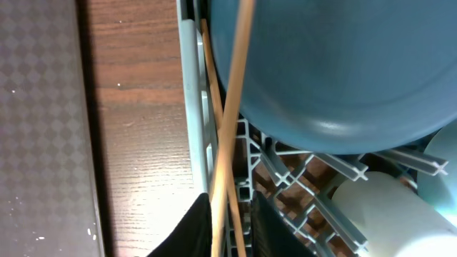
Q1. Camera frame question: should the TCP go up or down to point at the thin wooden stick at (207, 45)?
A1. up

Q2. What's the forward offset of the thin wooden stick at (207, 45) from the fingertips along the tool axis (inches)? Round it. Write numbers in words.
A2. four inches

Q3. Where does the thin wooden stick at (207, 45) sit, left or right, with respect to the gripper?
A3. left

